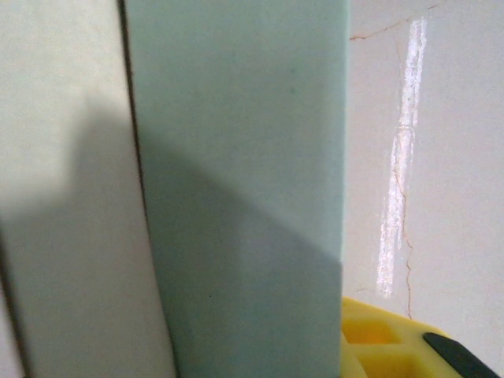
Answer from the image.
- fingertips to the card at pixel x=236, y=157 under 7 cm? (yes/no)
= yes
